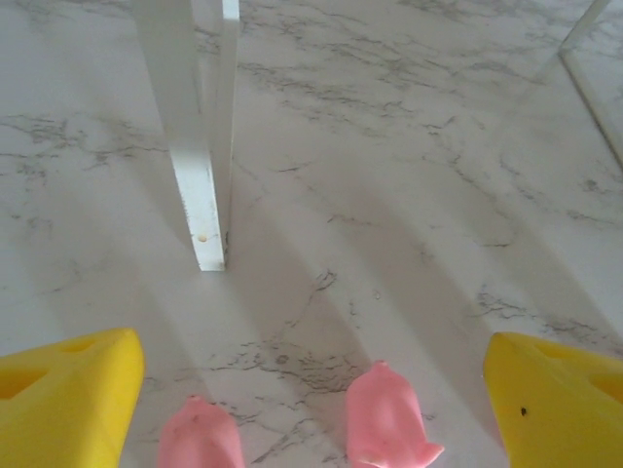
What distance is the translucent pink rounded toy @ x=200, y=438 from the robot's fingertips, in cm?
6.7 centimeters
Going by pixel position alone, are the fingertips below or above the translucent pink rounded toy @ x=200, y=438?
above
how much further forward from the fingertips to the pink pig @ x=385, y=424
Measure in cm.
2.0 centimeters
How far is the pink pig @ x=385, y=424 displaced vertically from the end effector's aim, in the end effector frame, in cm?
5.9 centimeters down
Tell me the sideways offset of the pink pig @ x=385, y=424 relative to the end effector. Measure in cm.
2.7 centimeters right
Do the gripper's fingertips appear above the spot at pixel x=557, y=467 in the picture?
yes
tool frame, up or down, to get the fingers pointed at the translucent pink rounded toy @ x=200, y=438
down
